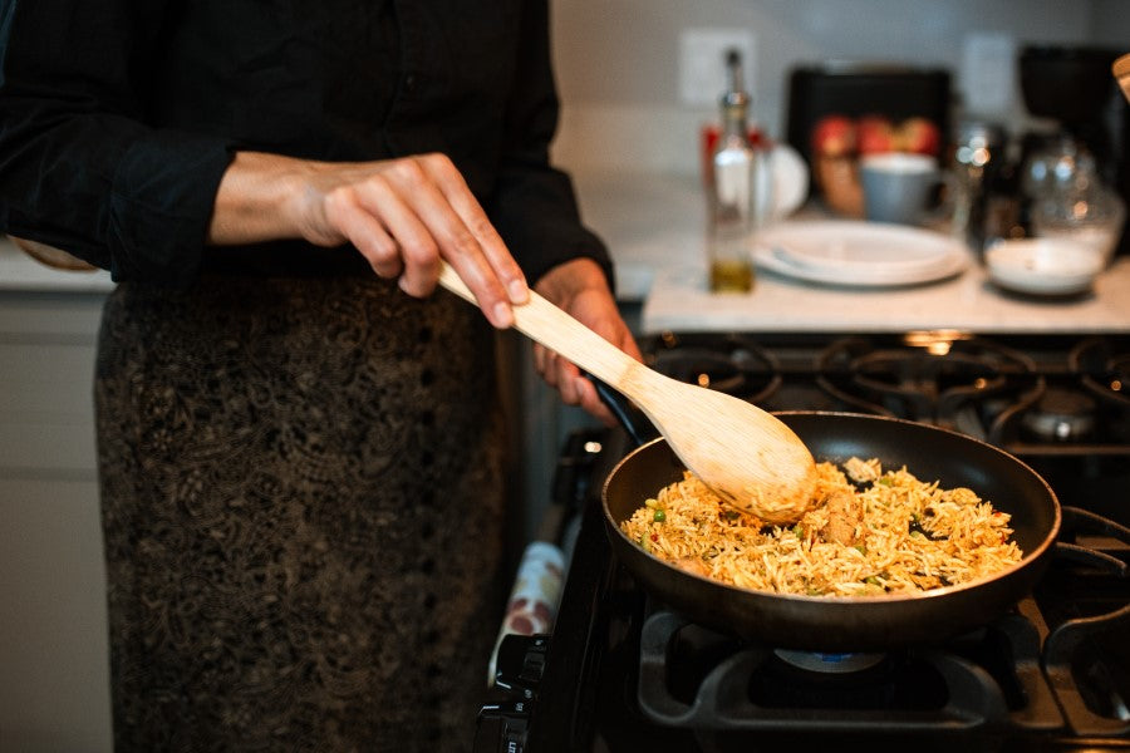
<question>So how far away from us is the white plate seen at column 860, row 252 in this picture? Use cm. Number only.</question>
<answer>195.6</answer>
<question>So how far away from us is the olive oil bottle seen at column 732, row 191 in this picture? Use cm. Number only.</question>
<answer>183.6</answer>
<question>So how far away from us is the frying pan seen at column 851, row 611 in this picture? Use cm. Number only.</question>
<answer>111.0</answer>
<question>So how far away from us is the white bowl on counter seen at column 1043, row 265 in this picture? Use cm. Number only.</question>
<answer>180.3</answer>
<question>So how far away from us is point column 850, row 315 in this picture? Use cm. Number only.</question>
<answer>178.4</answer>
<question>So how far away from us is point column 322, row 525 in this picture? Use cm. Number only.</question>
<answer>157.5</answer>
